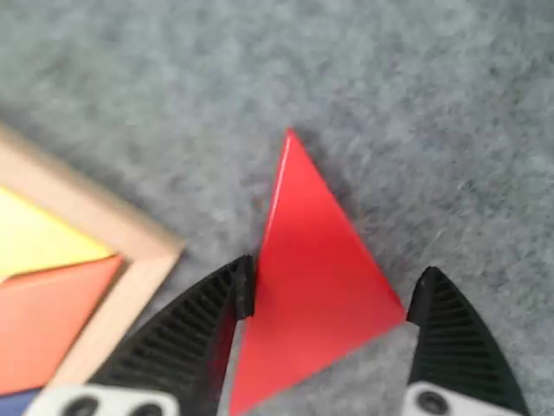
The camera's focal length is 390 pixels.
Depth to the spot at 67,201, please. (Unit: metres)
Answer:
Roughly 0.105 metres
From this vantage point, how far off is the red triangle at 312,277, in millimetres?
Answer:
Roughly 115 millimetres
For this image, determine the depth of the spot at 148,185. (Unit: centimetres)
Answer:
Roughly 11.4 centimetres
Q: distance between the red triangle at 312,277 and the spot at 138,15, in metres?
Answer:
Roughly 0.085 metres
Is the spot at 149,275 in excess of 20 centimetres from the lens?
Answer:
No
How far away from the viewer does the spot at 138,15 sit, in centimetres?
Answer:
Roughly 10.1 centimetres
